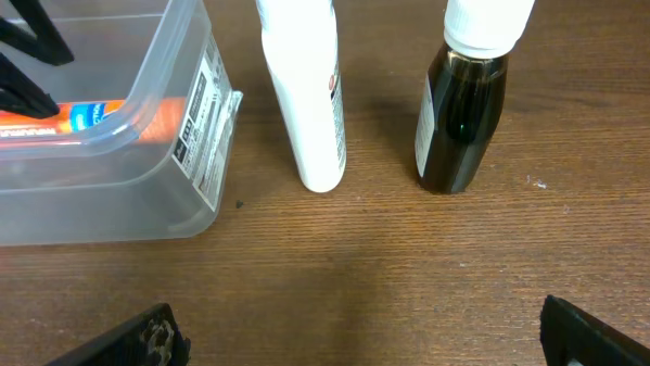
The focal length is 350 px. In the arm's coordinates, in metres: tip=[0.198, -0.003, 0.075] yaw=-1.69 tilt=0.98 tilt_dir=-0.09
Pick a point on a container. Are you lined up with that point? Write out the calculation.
Container: at (116, 179)
Where the gripper would land, going straight down: (353, 360)
Offset right in the image ≈ -0.094 m
Offset up in the image ≈ 0.059 m
Image right, in the arm's axes = (cos(yaw), sin(yaw)) = (cos(-1.69), sin(-1.69)) = (-0.119, -0.993)
Image up, in the arm's axes = (-sin(yaw), cos(yaw)) = (0.993, -0.119)
Move = offset right × image right + offset up × image up = -0.094 × (-0.119, -0.993) + 0.059 × (0.993, -0.119) = (0.070, 0.086) m
Target = tip + move = (0.198, -0.003) + (0.070, 0.086) = (0.268, 0.083) m
Distance to move = √(0.070² + 0.086²) = 0.111 m
Lined up (within 0.02 m)? 0.111 ≥ 0.02, so no
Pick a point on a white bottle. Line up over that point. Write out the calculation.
White bottle: at (300, 32)
Where the gripper would land, going straight down: (353, 360)
Offset right in the image ≈ -0.015 m
Offset up in the image ≈ 0.099 m
Image right, in the arm's axes = (cos(yaw), sin(yaw)) = (cos(-1.69), sin(-1.69)) = (-0.119, -0.993)
Image up, in the arm's axes = (-sin(yaw), cos(yaw)) = (0.993, -0.119)
Move = offset right × image right + offset up × image up = -0.015 × (-0.119, -0.993) + 0.099 × (0.993, -0.119) = (0.100, 0.003) m
Target = tip + move = (0.198, -0.003) + (0.100, 0.003) = (0.298, 0.000) m
Distance to move = √(0.100² + 0.003²) = 0.100 m
Lined up before the move (within 0.02 m)? 0.100 ≥ 0.02, so no
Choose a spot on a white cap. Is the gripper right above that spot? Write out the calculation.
White cap: at (485, 22)
Where the gripper would land, going straight down: (353, 360)
Offset right in the image ≈ 0.052 m
Offset up in the image ≈ 0.099 m
Image right, in the arm's axes = (cos(yaw), sin(yaw)) = (cos(-1.69), sin(-1.69)) = (-0.119, -0.993)
Image up, in the arm's axes = (-sin(yaw), cos(yaw)) = (0.993, -0.119)
Move = offset right × image right + offset up × image up = 0.052 × (-0.119, -0.993) + 0.099 × (0.993, -0.119) = (0.092, -0.063) m
Target = tip + move = (0.198, -0.003) + (0.092, -0.063) = (0.290, -0.066) m
Distance to move = √(0.092² + (-0.063)²) = 0.112 m
Lined up (within 0.02 m)? 0.112 ≥ 0.02, so no
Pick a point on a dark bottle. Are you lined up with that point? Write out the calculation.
Dark bottle: at (467, 75)
Where the gripper would land, going straight down: (353, 360)
Offset right in the image ≈ 0.051 m
Offset up in the image ≈ 0.098 m
Image right, in the arm's axes = (cos(yaw), sin(yaw)) = (cos(-1.69), sin(-1.69)) = (-0.119, -0.993)
Image up, in the arm's axes = (-sin(yaw), cos(yaw)) = (0.993, -0.119)
Move = offset right × image right + offset up × image up = 0.051 × (-0.119, -0.993) + 0.098 × (0.993, -0.119) = (0.091, -0.062) m
Target = tip + move = (0.198, -0.003) + (0.091, -0.062) = (0.289, -0.065) m
Distance to move = √(0.091² + (-0.062)²) = 0.110 m
Lined up (within 0.02 m)? 0.110 ≥ 0.02, so no
